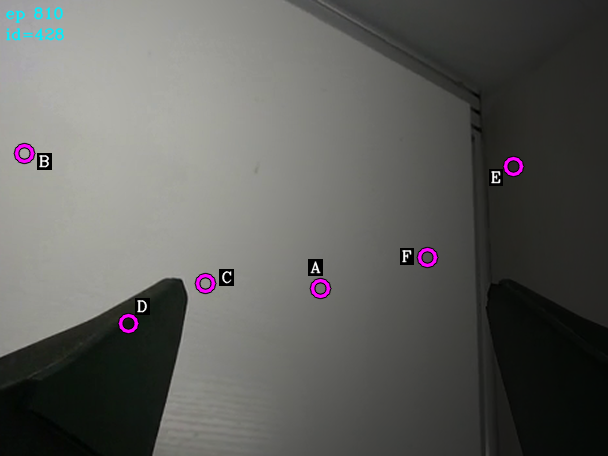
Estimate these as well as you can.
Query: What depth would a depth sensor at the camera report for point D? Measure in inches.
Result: 4.4
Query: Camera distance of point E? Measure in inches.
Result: 26.2
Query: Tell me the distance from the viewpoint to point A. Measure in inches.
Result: 17.7
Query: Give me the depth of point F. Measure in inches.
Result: 20.6
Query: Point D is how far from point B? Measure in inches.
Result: 12.2
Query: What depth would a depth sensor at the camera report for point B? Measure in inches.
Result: 14.5
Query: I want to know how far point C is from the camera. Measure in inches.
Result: 15.8
